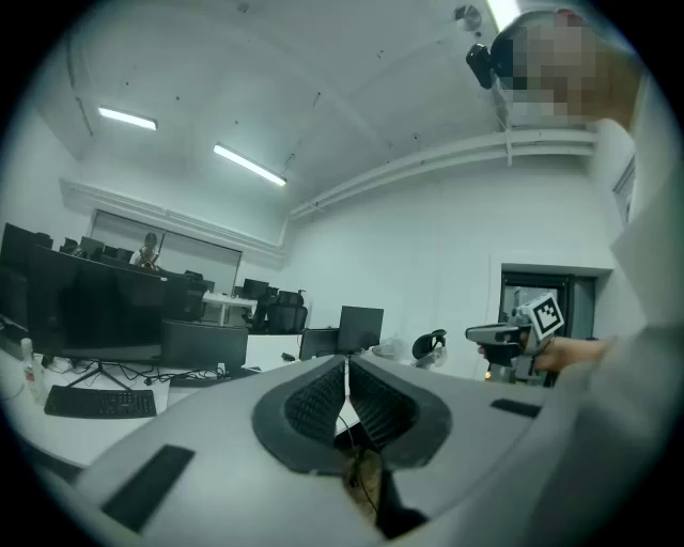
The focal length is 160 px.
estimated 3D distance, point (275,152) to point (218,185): 1.55 metres
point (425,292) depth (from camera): 1.59 metres
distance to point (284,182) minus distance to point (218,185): -0.40 metres
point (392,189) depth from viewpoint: 2.18 metres
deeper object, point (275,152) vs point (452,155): Point (275,152)
